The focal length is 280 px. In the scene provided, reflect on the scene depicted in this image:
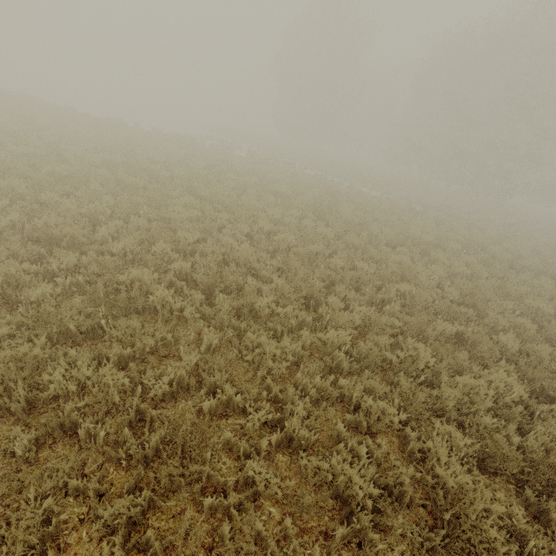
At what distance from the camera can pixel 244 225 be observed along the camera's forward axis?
8445mm

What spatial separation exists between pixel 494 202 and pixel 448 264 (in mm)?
30537

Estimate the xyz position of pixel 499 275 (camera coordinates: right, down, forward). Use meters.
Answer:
(8.04, -0.08, 10.07)

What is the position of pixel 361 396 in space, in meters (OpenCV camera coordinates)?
(1.25, 1.77, 4.15)

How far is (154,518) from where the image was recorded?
8.70ft

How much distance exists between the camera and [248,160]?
19.4m

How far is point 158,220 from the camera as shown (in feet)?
26.8

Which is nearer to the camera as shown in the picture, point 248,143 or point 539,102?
point 539,102

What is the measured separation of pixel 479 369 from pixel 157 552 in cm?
582

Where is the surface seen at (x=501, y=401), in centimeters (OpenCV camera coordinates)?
(376, 208, 468)

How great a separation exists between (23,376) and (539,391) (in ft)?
27.4

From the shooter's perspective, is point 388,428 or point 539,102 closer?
point 388,428

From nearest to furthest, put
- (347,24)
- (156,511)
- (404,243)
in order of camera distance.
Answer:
(156,511)
(404,243)
(347,24)

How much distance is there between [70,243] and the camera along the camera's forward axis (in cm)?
577

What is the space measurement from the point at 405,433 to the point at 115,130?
22.7 metres

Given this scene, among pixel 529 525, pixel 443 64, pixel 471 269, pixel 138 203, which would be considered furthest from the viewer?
pixel 443 64

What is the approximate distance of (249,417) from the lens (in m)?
3.29

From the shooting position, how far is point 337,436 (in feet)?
12.2

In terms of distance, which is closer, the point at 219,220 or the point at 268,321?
the point at 268,321

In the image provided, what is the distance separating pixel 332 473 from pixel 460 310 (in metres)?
5.41

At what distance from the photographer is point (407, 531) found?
2918 mm

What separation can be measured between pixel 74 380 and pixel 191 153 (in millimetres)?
16386
